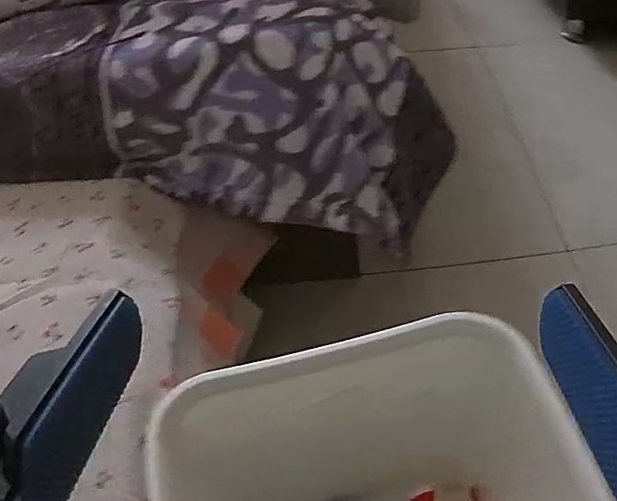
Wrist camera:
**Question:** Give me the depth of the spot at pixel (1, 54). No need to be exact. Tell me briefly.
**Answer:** It's 0.50 m away.

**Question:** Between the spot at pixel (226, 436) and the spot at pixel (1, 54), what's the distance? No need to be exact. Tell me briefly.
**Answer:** About 0.46 m, straight-line.

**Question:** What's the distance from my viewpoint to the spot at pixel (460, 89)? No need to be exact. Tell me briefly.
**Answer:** I'd say 0.97 m.

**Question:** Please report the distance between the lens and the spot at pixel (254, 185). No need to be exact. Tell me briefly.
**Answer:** The depth is 0.47 m.

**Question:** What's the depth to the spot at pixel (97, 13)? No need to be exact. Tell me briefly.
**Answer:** 0.53 m from the camera.

